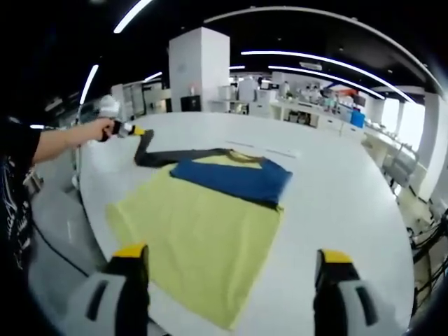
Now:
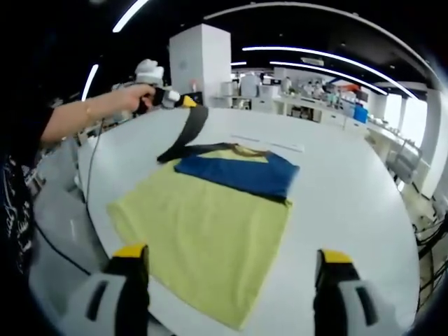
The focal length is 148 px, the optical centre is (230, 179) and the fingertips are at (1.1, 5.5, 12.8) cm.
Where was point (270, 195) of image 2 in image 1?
[262, 201]
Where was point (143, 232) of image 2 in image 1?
[138, 235]
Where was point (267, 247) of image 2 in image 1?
[258, 251]
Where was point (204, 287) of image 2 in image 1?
[196, 288]
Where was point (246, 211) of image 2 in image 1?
[238, 216]
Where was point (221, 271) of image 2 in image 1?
[212, 274]
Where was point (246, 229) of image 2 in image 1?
[238, 234]
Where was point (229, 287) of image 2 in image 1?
[220, 288]
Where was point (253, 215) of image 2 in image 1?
[244, 221]
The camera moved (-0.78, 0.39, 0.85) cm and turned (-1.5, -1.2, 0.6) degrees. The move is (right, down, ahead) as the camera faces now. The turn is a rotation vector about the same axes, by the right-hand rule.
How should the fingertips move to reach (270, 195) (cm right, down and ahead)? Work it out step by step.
In image 1: (262, 201)
Lens distortion: small
With the camera's turn undone = (262, 201) rotated by (1.5, 1.2, -0.6) degrees = (265, 197)
Parallax in x = 265 - 270 = -5 px, too small to triangulate
Depth by eye ~ 29.4 cm
Right of the camera ~ 8.3 cm
Down from the camera ~ 3.3 cm
From the fingertips = (right, down, depth) - fingertips = (8.3, 3.3, 29.4) - (1.1, 5.5, 12.8) = (7.2, -2.2, 16.6) cm
Would the fingertips close on that exact spot? no
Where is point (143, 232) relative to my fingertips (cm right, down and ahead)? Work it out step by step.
In image 1: (138, 235)
Lens distortion: too large to triangulate
Depth by eye ~ 22.5 cm
Right of the camera ~ -16.0 cm
Down from the camera ~ 9.8 cm
From the fingertips = (right, down, depth) - fingertips = (-16.0, 9.8, 22.5) - (1.1, 5.5, 12.8) = (-17.1, 4.3, 9.7) cm
Would the fingertips close on that exact spot? no
